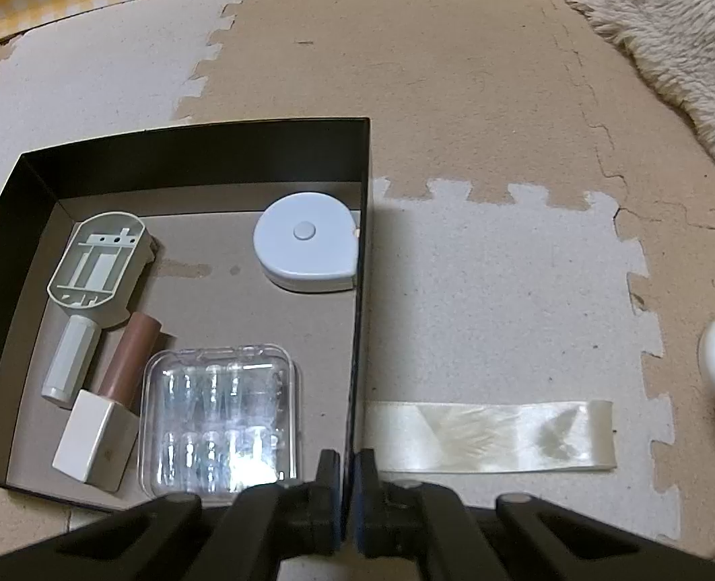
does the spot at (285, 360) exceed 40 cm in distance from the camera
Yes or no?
No
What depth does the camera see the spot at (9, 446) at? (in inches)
8.5 in
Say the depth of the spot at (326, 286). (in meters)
0.246 m
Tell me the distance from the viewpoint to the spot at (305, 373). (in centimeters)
23.2 cm
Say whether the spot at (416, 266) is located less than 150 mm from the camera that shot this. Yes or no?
No
